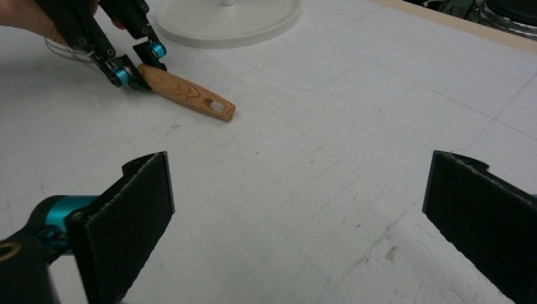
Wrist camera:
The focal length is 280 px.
**Question:** How wide must the gripper open to fit around the wooden handle at (174,88) in mm? Number only.
**Answer:** 24

**Question:** distance from camera to the wooden handle at (174,88) in mm? Number only.
**Answer:** 263

